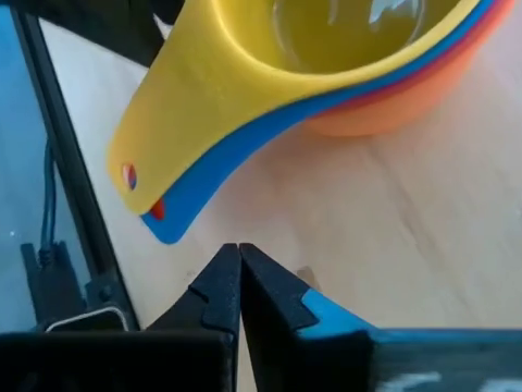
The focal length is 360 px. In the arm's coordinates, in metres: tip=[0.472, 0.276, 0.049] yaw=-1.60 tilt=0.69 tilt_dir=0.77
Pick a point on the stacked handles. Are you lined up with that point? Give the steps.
Stacked handles: at (152, 201)
Where the gripper would land if lowered straight down: (294, 251)
Error right in the image ≈ -0.032 m
Error up in the image ≈ 0.018 m
Image right, in the arm's axes = (cos(yaw), sin(yaw)) = (cos(-1.60), sin(-1.60)) = (-0.029, -1.000)
Image up, in the arm's axes = (-sin(yaw), cos(yaw)) = (1.000, -0.029)
Move = error right × image right + error up × image up = -0.032 × (-0.029, -1.000) + 0.018 × (1.000, -0.029) = (0.019, 0.031) m
Target = tip + move = (0.472, 0.276) + (0.019, 0.031) = (0.491, 0.307) m
Distance to move = √(0.019² + 0.031²) = 0.036 m
Lined up (within 0.02 m)? 0.036 ≥ 0.02, so no
